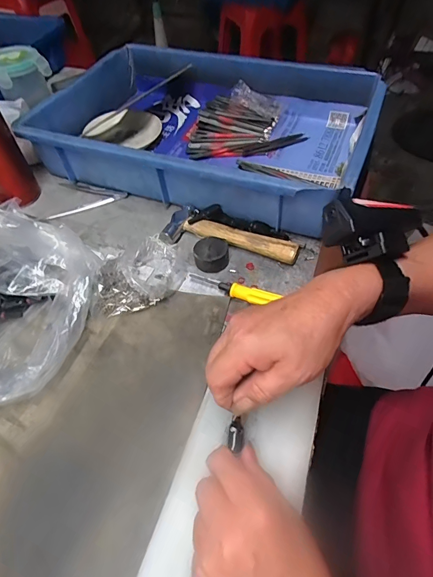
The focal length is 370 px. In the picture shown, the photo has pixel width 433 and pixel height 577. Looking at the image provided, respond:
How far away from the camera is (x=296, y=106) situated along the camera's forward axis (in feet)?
1.920

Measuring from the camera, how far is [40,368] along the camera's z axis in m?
0.314

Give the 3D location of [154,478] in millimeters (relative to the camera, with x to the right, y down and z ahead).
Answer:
(-49, 148, 286)

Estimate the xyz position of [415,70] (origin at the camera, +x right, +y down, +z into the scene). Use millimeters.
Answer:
(1163, -1270, 2148)

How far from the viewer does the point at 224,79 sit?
2.013ft

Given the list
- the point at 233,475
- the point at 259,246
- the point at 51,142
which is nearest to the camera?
the point at 233,475

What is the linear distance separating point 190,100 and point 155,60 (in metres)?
0.089

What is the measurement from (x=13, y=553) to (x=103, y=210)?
37.0 cm

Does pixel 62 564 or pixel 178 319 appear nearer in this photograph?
pixel 62 564

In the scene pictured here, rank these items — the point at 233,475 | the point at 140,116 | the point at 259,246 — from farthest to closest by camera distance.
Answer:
the point at 140,116
the point at 259,246
the point at 233,475

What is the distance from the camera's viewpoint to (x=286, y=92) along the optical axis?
0.576 meters

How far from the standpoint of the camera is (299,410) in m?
0.289

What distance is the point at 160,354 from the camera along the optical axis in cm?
34.8

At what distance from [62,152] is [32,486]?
1.271 feet

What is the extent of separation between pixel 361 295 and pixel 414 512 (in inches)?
5.78

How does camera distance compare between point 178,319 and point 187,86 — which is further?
point 187,86

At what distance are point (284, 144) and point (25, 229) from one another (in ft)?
1.242

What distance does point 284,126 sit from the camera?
0.600m

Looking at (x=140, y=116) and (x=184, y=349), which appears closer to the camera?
(x=184, y=349)

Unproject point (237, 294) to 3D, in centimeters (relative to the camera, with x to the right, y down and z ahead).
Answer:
(2.2, 0.6, 37.8)

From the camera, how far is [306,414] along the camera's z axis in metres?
0.287

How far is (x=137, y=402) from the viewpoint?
0.322m

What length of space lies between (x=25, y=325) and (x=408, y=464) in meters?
0.362
